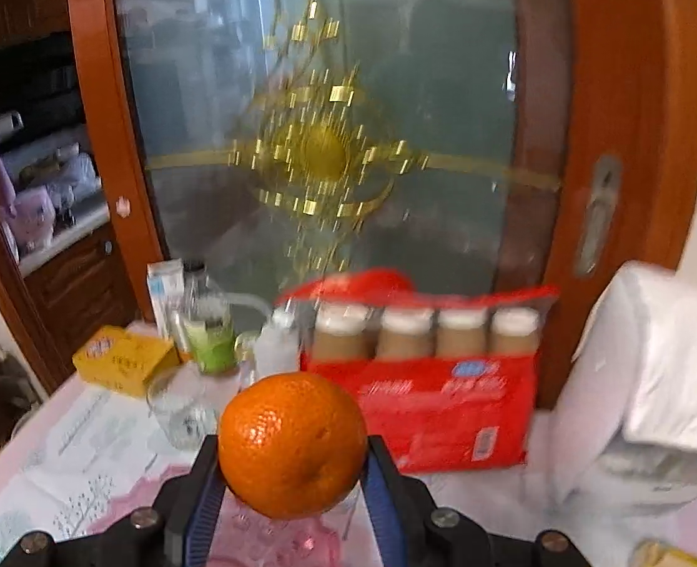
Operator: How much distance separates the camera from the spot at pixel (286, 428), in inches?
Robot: I'd estimate 4 in.
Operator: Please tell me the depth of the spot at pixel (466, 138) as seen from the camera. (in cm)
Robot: 43 cm.
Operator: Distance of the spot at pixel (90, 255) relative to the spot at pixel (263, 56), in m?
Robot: Just about 1.30 m.
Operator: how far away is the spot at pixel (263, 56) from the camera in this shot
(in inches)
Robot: The spot at pixel (263, 56) sits about 17 in away.
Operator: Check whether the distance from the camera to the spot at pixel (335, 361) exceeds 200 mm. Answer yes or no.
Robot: Yes.
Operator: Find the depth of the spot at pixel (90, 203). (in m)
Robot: It's roughly 1.33 m from the lens.
